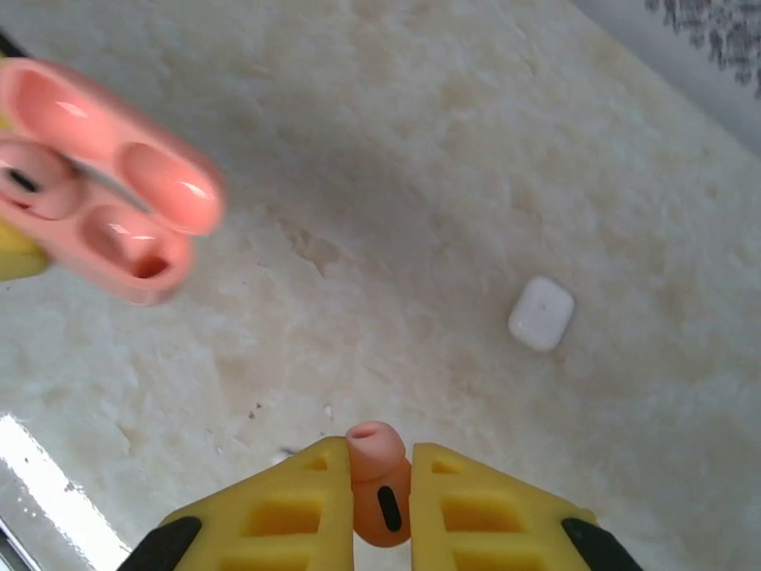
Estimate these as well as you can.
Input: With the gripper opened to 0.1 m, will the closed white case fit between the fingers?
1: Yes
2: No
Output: 1
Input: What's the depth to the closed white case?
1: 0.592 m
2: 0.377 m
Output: 2
